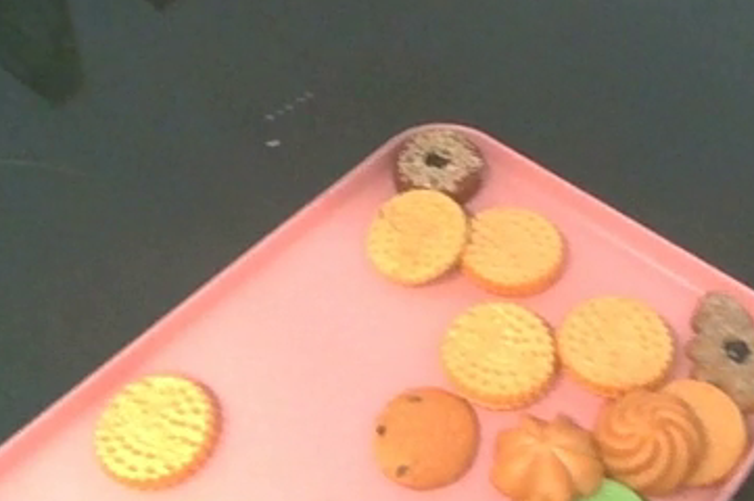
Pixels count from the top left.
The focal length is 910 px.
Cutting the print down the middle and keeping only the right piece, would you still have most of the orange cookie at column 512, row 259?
Yes

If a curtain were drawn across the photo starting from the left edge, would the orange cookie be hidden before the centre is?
No

